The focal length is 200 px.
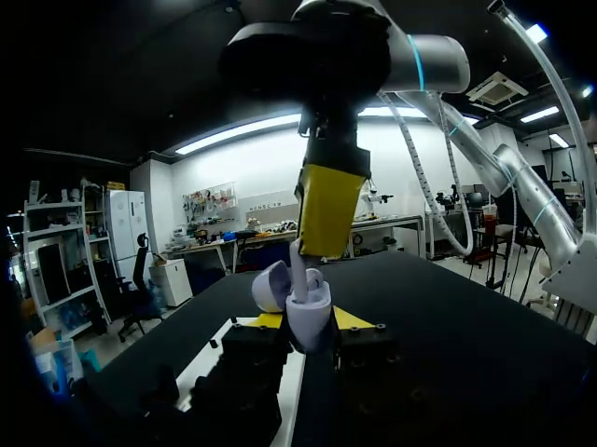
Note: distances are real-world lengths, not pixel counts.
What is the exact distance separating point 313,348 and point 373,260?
56.8 cm

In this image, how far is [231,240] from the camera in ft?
8.598

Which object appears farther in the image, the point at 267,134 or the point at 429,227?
the point at 267,134

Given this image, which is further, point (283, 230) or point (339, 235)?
point (283, 230)

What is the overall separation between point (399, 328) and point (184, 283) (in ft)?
9.668

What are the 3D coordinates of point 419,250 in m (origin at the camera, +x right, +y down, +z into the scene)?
(1.447, 0.224, 2.381)

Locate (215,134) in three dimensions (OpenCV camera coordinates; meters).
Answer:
(-1.532, -1.578, 2.542)

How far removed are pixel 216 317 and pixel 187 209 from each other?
3.596 m

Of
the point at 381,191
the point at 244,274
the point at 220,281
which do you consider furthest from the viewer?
the point at 381,191

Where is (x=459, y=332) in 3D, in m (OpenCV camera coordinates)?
(0.201, 0.135, 0.188)

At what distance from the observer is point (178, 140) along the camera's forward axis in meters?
2.666

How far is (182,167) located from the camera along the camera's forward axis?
3.169 m

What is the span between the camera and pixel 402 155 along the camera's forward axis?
295.1 centimetres

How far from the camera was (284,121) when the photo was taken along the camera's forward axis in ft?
8.578

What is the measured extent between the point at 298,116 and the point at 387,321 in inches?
116.89

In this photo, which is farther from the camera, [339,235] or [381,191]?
[381,191]

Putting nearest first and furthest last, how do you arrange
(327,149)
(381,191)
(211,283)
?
1. (327,149)
2. (211,283)
3. (381,191)

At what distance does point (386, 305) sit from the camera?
32.4 cm

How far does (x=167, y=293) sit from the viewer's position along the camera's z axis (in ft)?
6.771

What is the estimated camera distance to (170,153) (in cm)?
288.3

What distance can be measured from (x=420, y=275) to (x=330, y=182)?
1.475 ft

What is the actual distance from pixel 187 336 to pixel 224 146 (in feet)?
11.985

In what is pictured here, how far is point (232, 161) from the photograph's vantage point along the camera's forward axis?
3.125m
